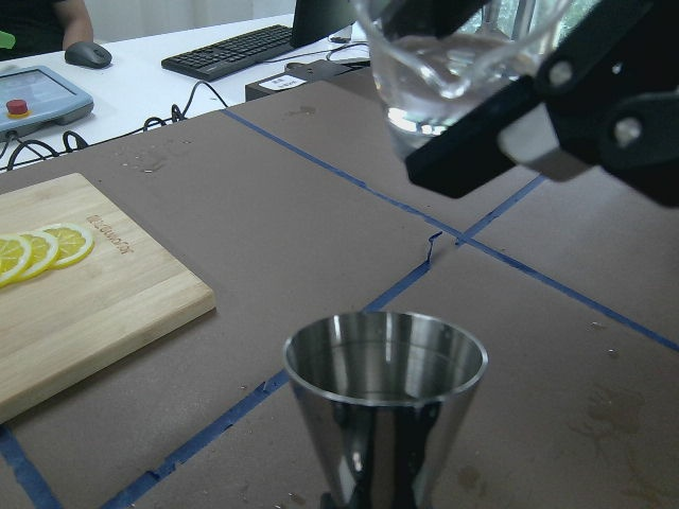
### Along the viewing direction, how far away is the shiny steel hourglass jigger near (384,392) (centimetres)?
~14.9 cm.

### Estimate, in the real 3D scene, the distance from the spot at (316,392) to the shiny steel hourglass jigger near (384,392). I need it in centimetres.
~5.1 cm.

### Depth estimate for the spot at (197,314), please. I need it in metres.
~0.379 m.

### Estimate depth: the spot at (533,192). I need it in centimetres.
~58.0 cm.

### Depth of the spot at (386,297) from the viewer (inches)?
~16.4 in.

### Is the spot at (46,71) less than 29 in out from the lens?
Nope.

